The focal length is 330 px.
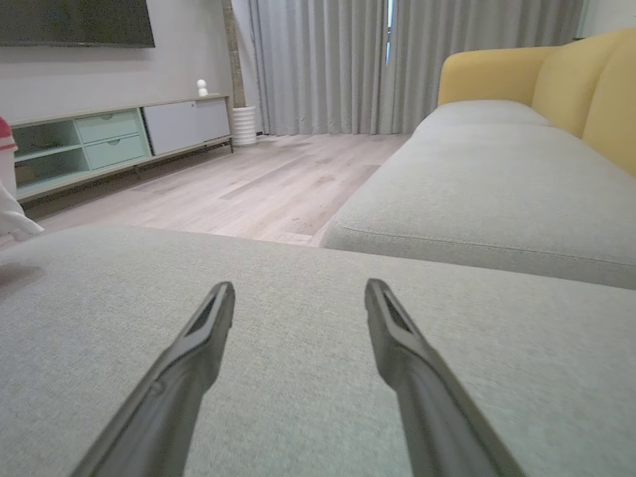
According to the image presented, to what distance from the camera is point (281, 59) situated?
11.917 ft

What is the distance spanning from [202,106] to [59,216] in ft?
4.582

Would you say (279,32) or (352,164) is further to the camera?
(279,32)

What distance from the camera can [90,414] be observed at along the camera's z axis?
0.176m

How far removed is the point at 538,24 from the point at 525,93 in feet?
3.460

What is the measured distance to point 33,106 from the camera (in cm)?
183.4

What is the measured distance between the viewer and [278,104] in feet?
12.551

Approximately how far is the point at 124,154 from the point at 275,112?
7.099 ft

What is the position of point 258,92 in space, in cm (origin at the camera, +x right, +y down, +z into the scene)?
(-69.7, -167.9, 385.7)

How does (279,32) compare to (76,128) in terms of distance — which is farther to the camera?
(279,32)

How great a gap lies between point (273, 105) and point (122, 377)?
400.5 centimetres

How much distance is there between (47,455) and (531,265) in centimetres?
52.1

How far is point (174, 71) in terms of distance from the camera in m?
2.747

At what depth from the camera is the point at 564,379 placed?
0.629 feet

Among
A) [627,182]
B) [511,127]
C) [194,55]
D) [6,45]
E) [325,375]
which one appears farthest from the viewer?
[194,55]

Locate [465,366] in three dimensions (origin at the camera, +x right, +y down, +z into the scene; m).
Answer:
(0.091, 0.080, 0.202)

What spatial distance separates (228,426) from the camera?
167mm

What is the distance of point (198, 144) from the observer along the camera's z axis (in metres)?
2.627

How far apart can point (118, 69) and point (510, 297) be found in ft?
9.349

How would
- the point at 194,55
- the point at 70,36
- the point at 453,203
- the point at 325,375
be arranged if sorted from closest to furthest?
1. the point at 325,375
2. the point at 453,203
3. the point at 70,36
4. the point at 194,55

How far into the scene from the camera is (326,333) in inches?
9.14

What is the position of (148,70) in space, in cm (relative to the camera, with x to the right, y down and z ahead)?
(-131.2, -129.8, 251.4)

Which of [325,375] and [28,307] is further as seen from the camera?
[28,307]
